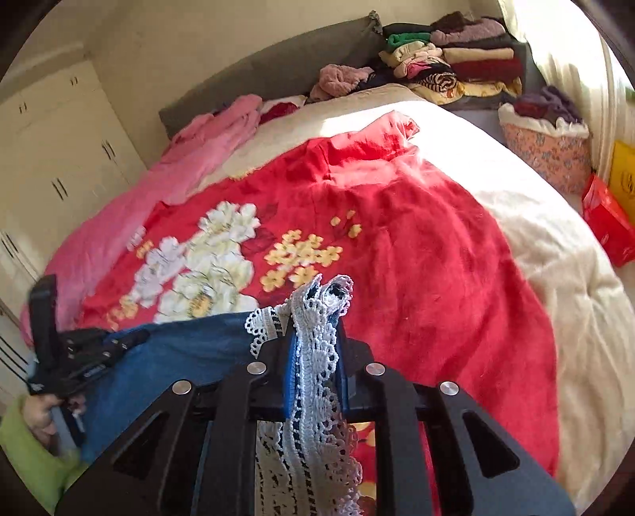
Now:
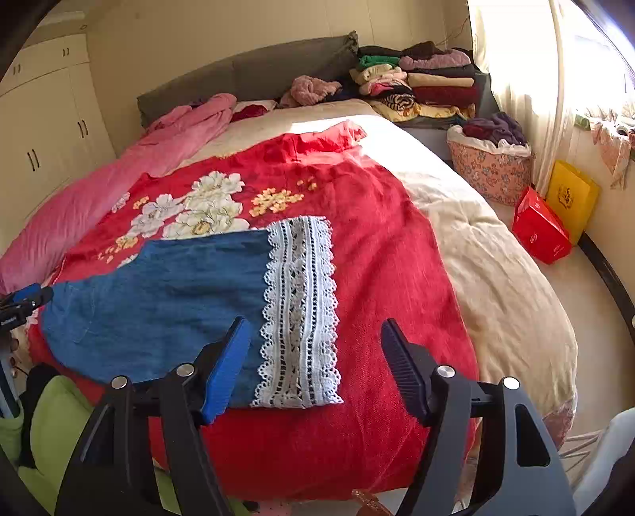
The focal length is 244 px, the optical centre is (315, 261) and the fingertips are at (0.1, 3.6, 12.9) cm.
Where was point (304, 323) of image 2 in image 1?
out of view
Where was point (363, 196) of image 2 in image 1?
[443, 263]
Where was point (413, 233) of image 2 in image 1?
[528, 358]
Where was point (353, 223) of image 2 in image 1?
[428, 336]
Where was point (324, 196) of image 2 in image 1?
[374, 263]
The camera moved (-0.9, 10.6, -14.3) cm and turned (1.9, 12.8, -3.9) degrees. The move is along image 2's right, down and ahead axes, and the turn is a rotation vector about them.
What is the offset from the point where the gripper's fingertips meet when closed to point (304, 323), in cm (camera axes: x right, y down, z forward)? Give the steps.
Match in image 1: out of view, so can't triangulate
Depth ≈ 19.5 cm
Right of the camera ≈ -0.8 cm
Down from the camera ≈ 5.1 cm
Offset = (right, down, depth) − fingertips = (-0.8, 5.1, 19.5) − (0.1, 3.6, 12.9) = (-0.9, 1.5, 6.6) cm
Would the fingertips close on that exact spot? no
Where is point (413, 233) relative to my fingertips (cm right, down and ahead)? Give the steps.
Match in image 1: (528, 358)
Lens distortion: too large to triangulate
Depth ≈ 26.7 cm
Right of the camera ≈ 11.5 cm
Down from the camera ≈ -3.2 cm
Offset = (right, down, depth) − fingertips = (11.5, -3.2, 26.7) − (0.1, 3.6, 12.9) = (11.4, -6.8, 13.8) cm
Would the fingertips close on that exact spot? no
